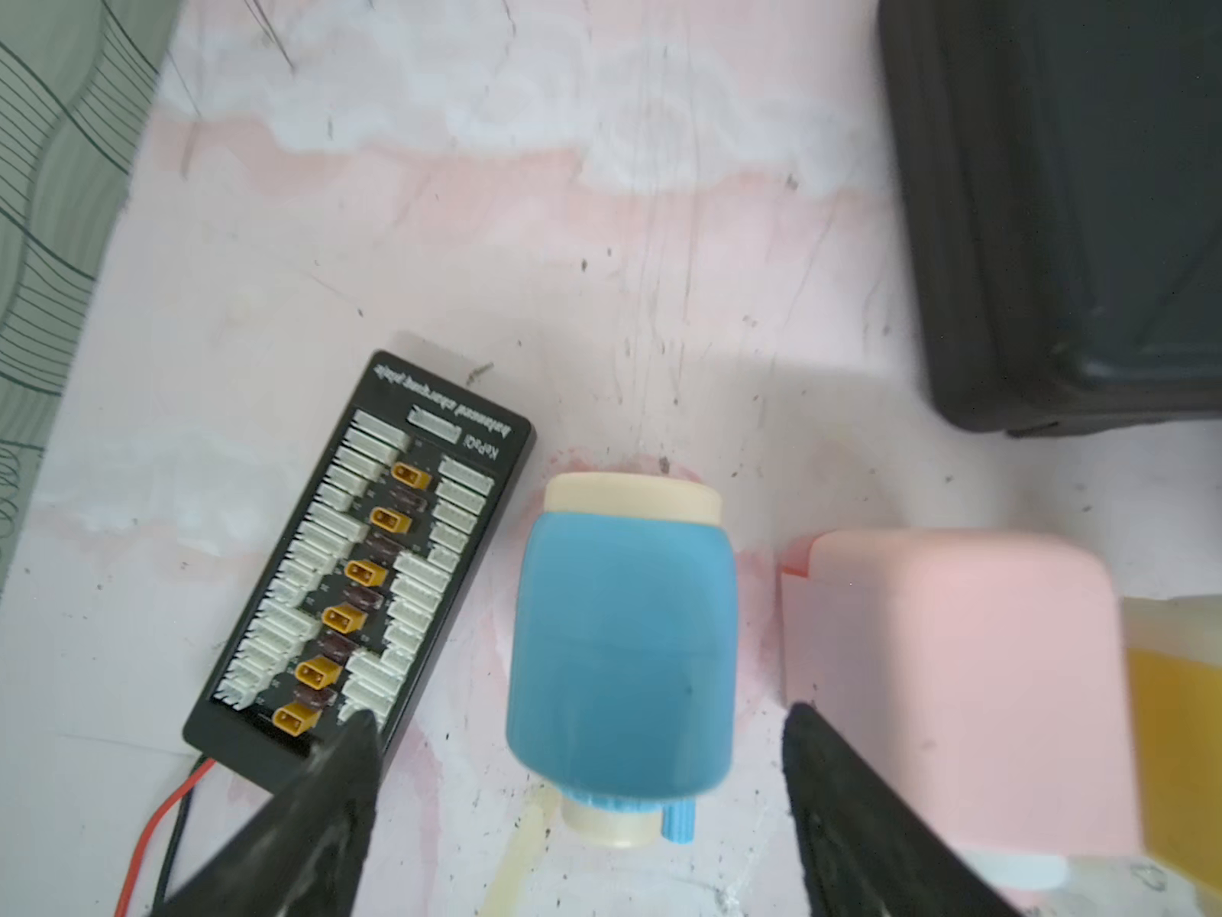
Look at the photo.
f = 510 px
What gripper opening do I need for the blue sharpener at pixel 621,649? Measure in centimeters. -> 5.1 cm
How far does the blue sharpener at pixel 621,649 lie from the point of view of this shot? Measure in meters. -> 0.111 m
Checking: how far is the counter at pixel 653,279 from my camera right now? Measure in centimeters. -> 21.5 cm
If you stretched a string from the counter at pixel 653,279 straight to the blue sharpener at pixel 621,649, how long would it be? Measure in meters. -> 0.151 m
